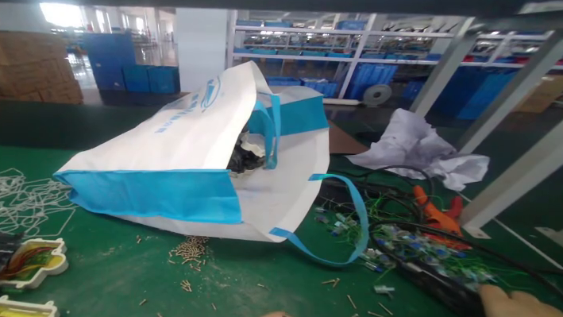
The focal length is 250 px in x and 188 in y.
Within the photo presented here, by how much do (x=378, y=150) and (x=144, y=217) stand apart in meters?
0.616

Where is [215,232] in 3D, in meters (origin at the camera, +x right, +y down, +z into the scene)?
(-0.093, 0.139, 0.337)

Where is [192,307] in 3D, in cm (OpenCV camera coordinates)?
(-10.8, 24.6, 28.2)

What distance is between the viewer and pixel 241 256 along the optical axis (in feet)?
1.244

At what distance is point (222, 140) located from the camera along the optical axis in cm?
29.8

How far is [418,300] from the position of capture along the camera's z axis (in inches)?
14.64

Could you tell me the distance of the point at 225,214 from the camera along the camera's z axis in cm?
29.0

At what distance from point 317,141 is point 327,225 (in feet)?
0.766

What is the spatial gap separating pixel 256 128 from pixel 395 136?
0.349 metres

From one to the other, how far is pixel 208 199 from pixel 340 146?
1.960 feet

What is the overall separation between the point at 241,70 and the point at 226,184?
0.234 meters

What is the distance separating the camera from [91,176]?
0.367 metres

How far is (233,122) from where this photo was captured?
332mm

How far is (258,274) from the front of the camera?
351mm

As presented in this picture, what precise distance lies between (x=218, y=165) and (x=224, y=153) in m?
0.022

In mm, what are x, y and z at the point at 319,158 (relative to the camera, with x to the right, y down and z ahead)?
(75, 1, 573)

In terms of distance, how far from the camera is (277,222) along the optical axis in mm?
421

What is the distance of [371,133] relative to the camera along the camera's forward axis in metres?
1.089
